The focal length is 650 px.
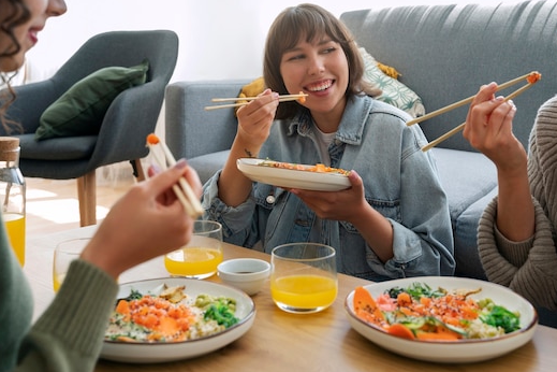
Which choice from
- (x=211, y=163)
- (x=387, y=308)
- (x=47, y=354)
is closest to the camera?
(x=47, y=354)

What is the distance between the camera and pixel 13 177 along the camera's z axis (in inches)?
56.1

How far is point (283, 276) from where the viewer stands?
1.10 meters

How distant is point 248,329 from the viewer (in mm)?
1014

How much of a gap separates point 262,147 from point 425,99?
4.24 ft

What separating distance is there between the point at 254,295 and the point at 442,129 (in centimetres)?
194

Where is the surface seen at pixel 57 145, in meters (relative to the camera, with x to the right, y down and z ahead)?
(-1.07, -0.19, 3.18)

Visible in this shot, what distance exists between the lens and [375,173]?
5.63ft

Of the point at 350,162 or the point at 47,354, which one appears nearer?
the point at 47,354

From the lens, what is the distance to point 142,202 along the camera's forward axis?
0.75m

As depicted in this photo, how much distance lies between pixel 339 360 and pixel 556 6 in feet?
7.71

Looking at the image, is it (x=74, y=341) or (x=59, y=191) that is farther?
(x=59, y=191)

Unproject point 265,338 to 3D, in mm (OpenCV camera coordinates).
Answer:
(-20, 235, 1016)

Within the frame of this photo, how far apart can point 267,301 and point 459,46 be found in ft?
6.91

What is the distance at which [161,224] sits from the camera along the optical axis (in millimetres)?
738

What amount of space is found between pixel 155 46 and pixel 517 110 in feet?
6.54

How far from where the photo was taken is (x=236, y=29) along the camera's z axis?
481cm

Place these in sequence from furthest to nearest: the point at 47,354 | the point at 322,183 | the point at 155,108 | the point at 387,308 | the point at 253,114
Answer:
the point at 155,108 > the point at 253,114 > the point at 322,183 > the point at 387,308 > the point at 47,354

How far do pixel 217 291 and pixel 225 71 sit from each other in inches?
152

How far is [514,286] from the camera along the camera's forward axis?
1380 millimetres

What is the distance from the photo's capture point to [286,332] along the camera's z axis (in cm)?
104

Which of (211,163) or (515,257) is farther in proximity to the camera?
(211,163)

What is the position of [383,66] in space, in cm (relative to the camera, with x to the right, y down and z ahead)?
(50, -57, 310)
